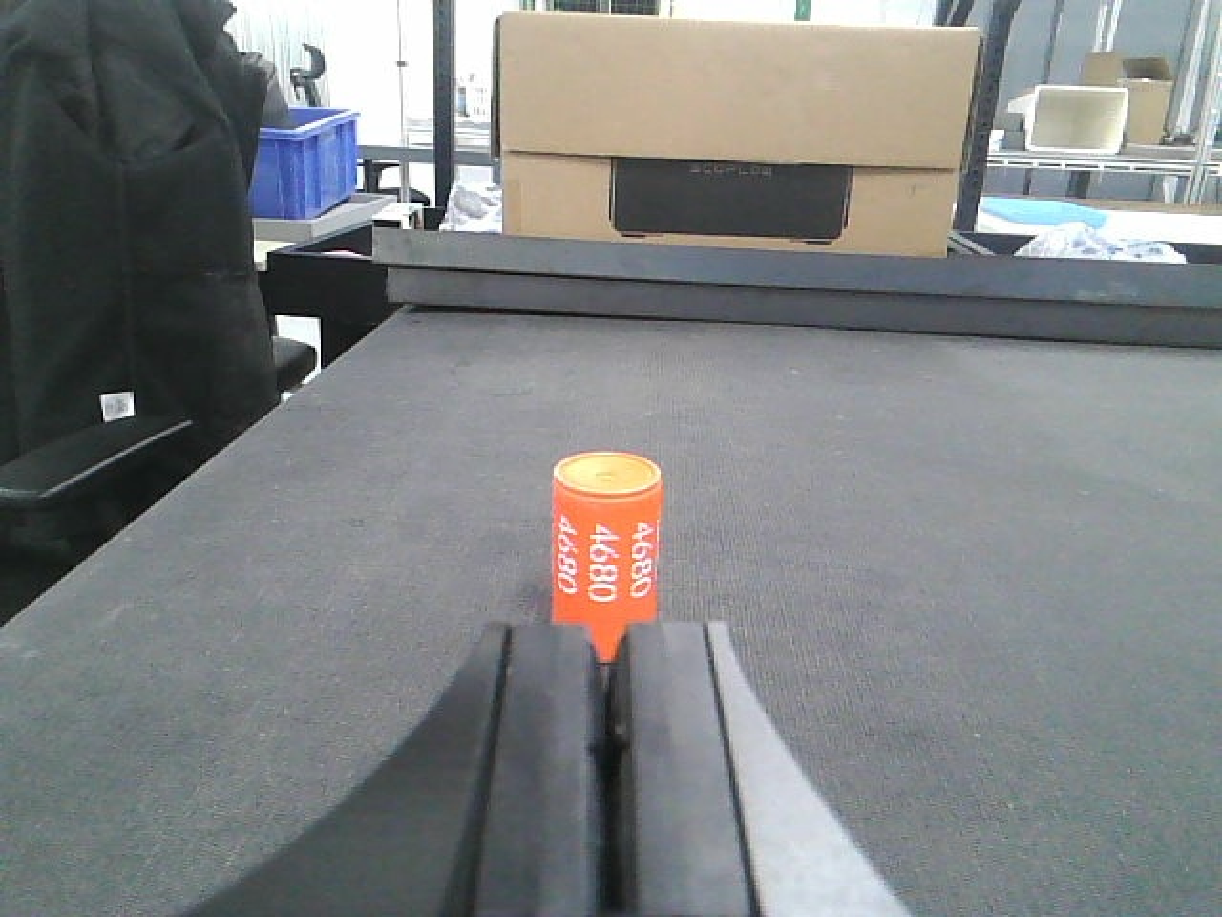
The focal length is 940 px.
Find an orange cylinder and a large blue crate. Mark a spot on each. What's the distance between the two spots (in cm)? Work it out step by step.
Orange cylinder: at (604, 491), depth ≈ 37.3 cm
Large blue crate: at (308, 161), depth ≈ 154.8 cm
Offset across the image ≈ 64.6 cm
Depth offset = 154.8 - 37.3 = 117.5 cm
Straight-line distance = √(offset across the image² + depth offset²) = √(64.6² + 117.5²) = 134.1 cm
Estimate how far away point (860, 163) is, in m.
0.926
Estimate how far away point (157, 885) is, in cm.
28.2
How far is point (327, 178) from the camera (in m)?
1.654
